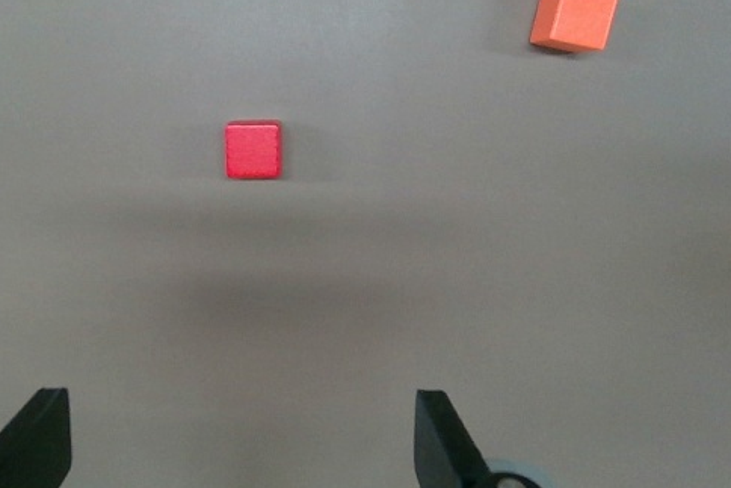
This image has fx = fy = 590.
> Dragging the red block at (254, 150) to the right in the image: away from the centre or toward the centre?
Toward the centre
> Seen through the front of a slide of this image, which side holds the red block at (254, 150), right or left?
Left
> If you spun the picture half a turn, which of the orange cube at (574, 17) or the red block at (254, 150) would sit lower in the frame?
The orange cube
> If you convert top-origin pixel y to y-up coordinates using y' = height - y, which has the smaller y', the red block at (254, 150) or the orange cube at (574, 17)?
The red block
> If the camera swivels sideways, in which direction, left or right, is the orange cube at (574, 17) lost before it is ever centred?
Left
